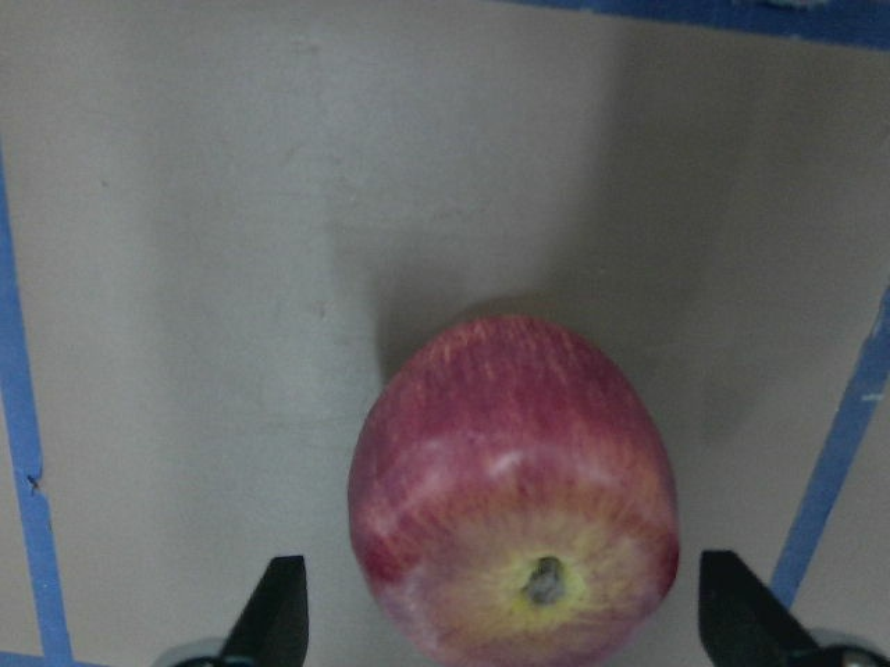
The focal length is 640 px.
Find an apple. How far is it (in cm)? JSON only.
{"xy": [515, 496], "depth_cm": 12.0}
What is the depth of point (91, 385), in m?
0.187
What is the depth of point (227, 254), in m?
0.170
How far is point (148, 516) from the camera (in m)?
0.204
